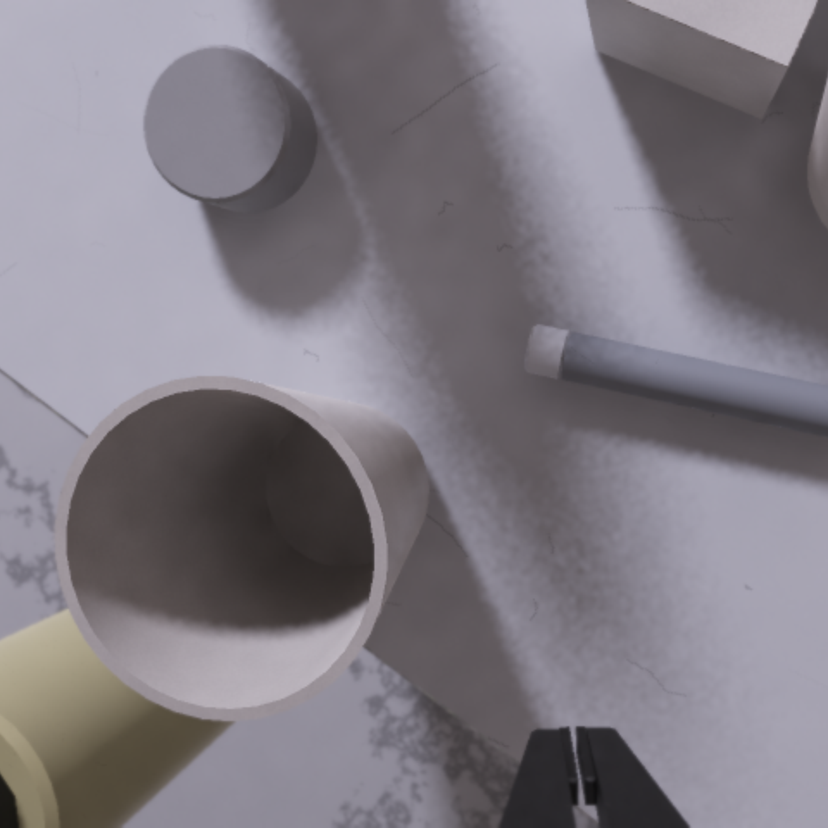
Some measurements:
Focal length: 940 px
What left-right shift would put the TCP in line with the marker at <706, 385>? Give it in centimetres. Estimate: 4.9 cm to the right.
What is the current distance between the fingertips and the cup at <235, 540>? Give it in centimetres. That's about 17.0 cm.
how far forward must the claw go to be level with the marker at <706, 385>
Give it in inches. About 5.3 in.
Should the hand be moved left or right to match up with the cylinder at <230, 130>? Left, judging by the image.
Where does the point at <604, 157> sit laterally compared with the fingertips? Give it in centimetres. 2.2 cm to the right, approximately.
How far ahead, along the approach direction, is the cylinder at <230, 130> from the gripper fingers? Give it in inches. 6.0 in more.
